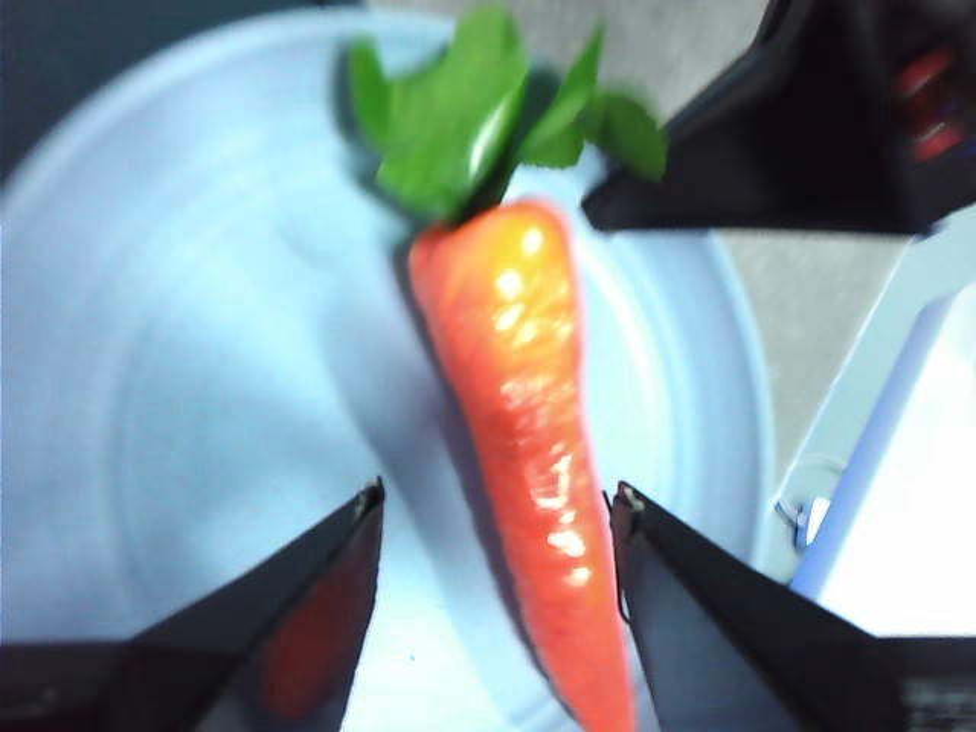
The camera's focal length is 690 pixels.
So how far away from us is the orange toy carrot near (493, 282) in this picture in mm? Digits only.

186

